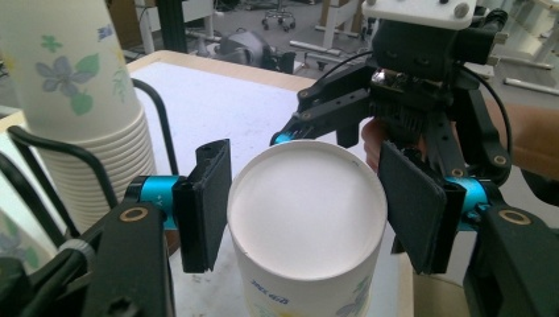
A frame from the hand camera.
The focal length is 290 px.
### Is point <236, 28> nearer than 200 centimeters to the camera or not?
Nope

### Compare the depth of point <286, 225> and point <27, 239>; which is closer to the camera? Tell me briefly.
Point <286, 225>, I think.

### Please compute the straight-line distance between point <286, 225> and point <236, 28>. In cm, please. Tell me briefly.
Around 333.1 centimeters, point to point.

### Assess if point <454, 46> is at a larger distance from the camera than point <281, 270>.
Yep

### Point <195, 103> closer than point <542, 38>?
Yep

